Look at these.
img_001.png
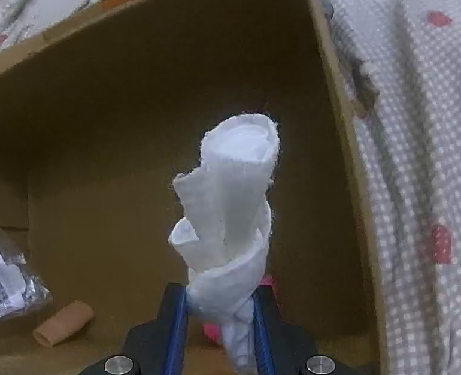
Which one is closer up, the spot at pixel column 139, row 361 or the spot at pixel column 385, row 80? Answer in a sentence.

Pretty sure it's the spot at pixel column 139, row 361.

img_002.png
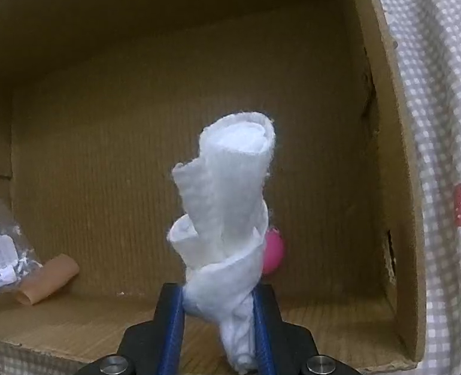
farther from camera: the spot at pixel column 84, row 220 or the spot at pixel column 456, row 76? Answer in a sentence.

It would be the spot at pixel column 84, row 220.

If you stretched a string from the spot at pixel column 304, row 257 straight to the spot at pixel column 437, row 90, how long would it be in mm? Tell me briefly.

Just about 135 millimetres.

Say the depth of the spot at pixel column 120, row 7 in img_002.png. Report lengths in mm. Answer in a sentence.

The depth is 196 millimetres.

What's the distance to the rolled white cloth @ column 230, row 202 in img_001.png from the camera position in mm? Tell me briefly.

97 millimetres, roughly.

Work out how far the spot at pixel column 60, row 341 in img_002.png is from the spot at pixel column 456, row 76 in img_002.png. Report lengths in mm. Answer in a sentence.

I'd say 266 millimetres.

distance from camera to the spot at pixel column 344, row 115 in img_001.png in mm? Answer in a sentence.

Its depth is about 125 millimetres.

